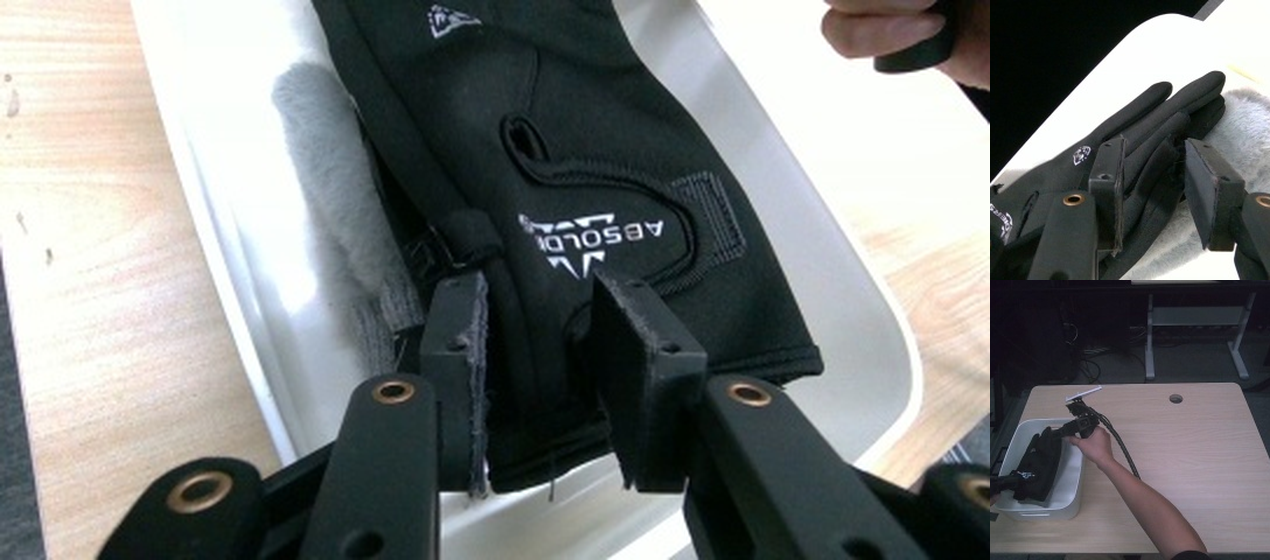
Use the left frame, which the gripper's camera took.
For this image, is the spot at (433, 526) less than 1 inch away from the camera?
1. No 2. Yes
1
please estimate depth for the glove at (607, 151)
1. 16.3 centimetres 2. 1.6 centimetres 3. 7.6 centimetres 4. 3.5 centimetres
1
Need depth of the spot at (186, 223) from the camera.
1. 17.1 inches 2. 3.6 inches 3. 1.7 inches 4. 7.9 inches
4
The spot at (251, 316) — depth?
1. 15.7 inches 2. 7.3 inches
2
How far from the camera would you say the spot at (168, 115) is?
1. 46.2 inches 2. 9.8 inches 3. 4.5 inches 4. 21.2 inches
3
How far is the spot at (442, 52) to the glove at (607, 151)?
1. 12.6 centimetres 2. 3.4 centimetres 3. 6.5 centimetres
3
